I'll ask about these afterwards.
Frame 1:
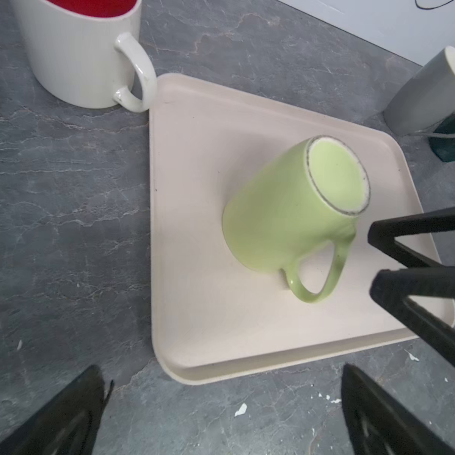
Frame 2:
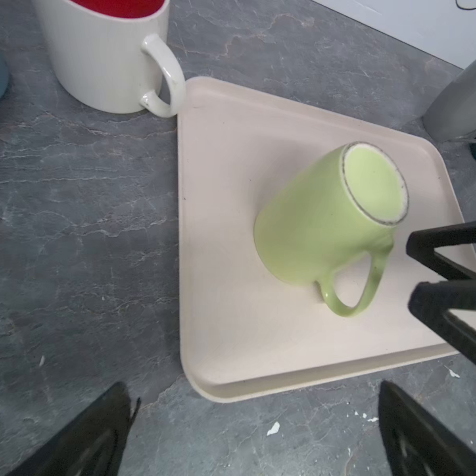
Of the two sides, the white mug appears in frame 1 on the left.
